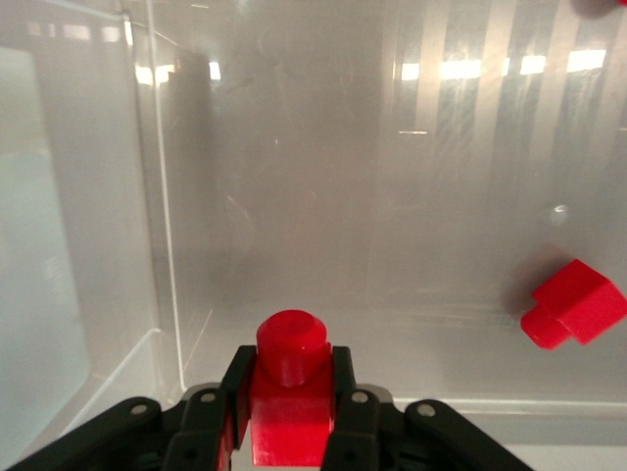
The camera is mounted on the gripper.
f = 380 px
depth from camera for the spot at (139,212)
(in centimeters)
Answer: Maybe 23.7 cm.
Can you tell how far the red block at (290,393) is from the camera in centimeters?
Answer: It's about 13.4 cm away.
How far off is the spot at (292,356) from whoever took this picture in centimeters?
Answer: Roughly 13.2 cm from the viewpoint.
